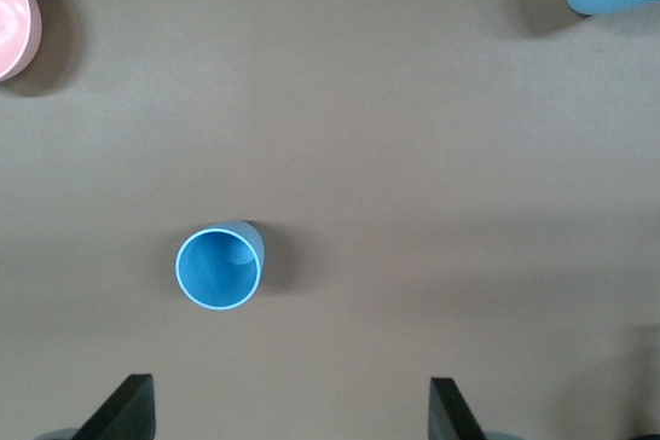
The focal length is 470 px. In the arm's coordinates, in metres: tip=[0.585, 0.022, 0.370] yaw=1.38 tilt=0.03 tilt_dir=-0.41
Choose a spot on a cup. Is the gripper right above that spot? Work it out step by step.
Cup: at (220, 259)
Where the gripper would land: (316, 221)
Offset right in the picture ≈ -0.107 m
Offset up in the picture ≈ -0.037 m
Picture right, in the arm's axes = (cos(yaw), sin(yaw)) = (cos(1.38), sin(1.38)) = (0.190, 0.982)
Picture up, in the arm's axes = (-sin(yaw), cos(yaw)) = (-0.982, 0.190)
Move = offset right × picture right + offset up × picture up = -0.107 × (0.190, 0.982) + (-0.037) × (-0.982, 0.190) = (0.016, -0.112) m
Target = tip + move = (0.585, 0.022) + (0.016, -0.112) = (0.601, -0.090) m
Distance to move = √(0.016² + (-0.112)²) = 0.113 m
Lined up (within 0.02 m)? 0.113 ≥ 0.02, so no
